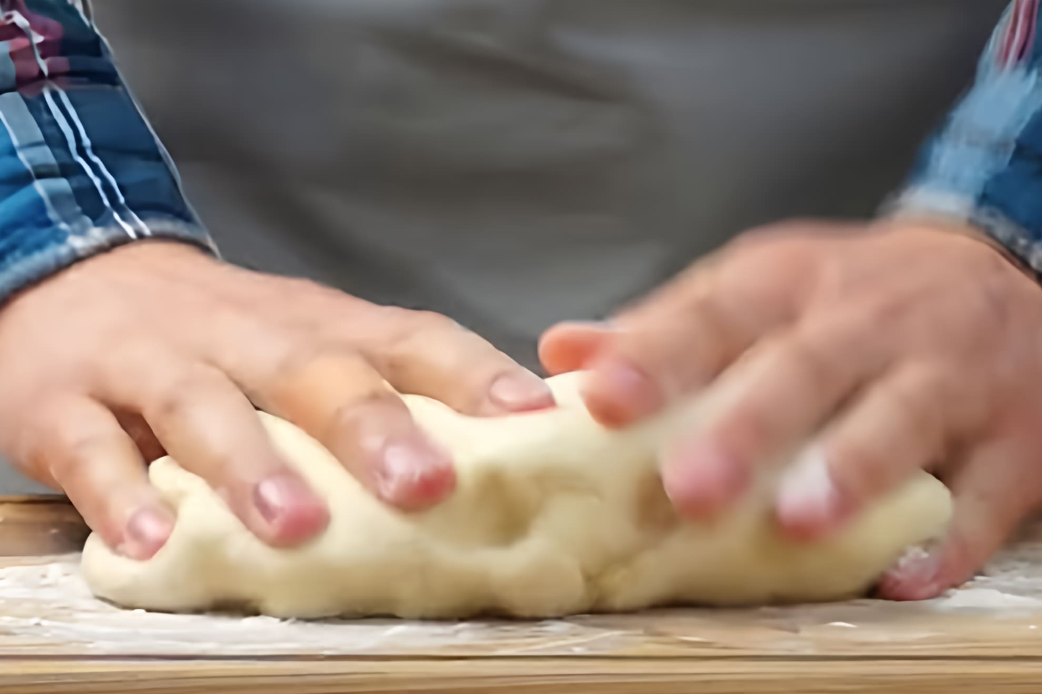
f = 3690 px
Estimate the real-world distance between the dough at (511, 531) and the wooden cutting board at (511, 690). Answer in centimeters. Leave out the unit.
9.3
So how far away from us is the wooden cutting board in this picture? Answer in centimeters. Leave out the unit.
81.8
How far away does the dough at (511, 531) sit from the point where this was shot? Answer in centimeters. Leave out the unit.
90.7
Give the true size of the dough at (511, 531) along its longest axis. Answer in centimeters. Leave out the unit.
21.0
